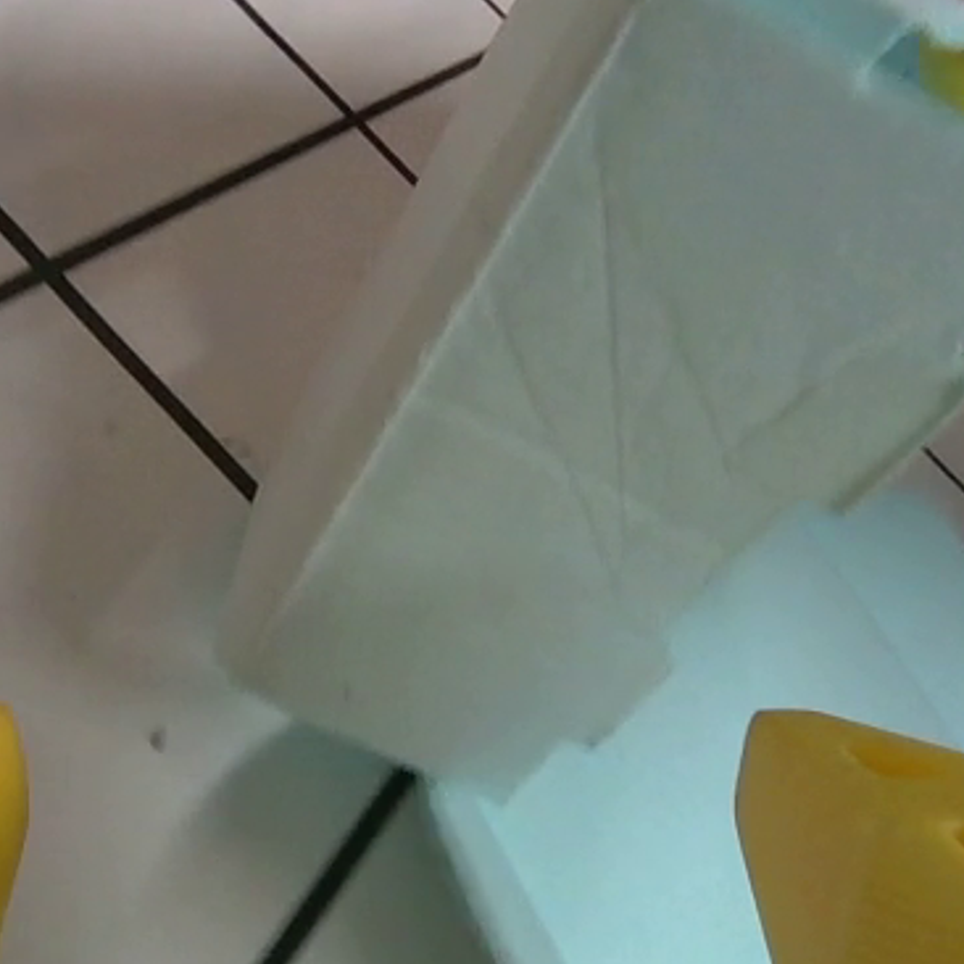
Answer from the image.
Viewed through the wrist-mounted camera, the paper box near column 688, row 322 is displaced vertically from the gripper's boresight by 3.5 cm up.
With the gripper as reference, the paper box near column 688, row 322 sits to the right.
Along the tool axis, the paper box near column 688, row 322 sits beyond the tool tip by 1.9 cm.
